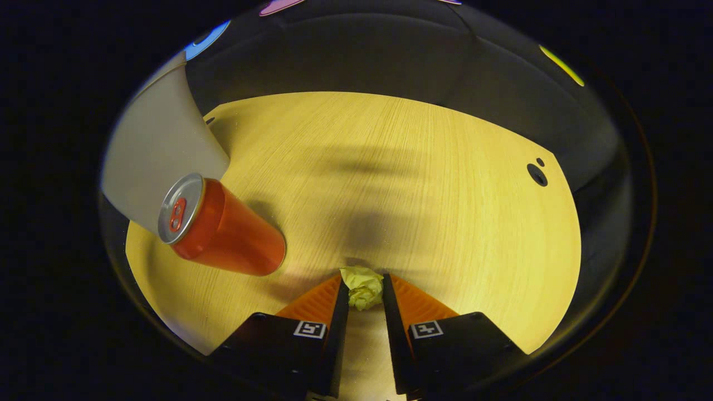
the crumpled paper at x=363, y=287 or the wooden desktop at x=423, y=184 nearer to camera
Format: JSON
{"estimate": "crumpled paper"}
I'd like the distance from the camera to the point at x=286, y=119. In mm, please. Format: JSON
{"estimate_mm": 280}
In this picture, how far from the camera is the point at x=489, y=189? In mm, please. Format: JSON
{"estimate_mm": 189}
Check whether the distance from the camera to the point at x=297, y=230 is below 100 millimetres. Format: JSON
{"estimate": false}
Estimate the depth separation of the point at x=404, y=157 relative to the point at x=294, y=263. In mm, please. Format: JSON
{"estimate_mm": 58}
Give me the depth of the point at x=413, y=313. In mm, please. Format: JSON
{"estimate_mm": 81}
